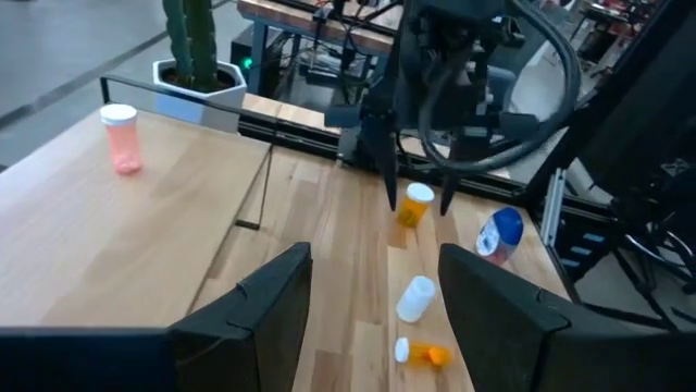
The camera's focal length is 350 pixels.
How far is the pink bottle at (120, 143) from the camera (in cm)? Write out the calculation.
Real size ≈ 6.5 cm
Edges: (117, 105), (124, 174)
Size in the image = √((124 − 117)² + (174 − 105)²) = 69 px
Depth = focal length × real size / size in the image = 350 × 6.5 / 69 = 33.0 cm
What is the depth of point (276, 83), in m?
2.37
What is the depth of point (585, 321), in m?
0.06
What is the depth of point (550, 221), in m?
0.69
